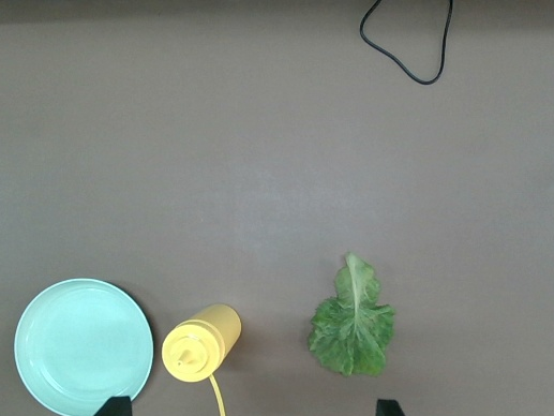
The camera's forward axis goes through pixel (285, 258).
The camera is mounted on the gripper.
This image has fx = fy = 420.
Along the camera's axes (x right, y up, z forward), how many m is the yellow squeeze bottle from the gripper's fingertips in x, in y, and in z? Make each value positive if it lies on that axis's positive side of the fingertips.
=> -0.076, -0.026, 0.261
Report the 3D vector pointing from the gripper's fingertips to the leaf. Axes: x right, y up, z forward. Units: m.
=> 0.102, -0.048, 0.413
